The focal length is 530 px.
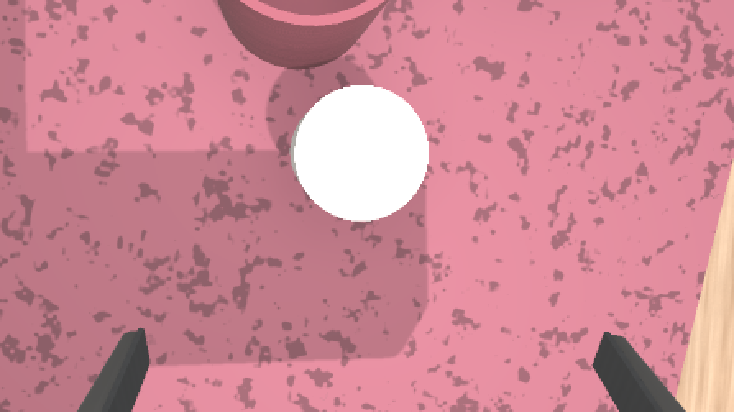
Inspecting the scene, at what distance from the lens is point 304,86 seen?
0.811ft

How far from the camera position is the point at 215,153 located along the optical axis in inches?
9.58

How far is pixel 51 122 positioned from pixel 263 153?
95 mm

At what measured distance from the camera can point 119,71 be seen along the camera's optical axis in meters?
0.232

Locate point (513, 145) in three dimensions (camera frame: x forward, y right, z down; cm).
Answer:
(26.8, 7.1, -3.0)

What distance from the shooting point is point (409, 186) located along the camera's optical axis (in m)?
0.201

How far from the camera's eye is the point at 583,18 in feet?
0.875

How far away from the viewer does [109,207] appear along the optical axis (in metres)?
0.238

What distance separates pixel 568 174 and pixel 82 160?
0.763 ft

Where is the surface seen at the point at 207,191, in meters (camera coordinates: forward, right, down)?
(0.245, -0.075, -0.007)

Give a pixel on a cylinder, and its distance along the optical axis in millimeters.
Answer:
[360, 153], 196 millimeters

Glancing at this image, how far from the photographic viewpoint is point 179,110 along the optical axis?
0.782ft

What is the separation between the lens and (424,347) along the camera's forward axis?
27.2cm
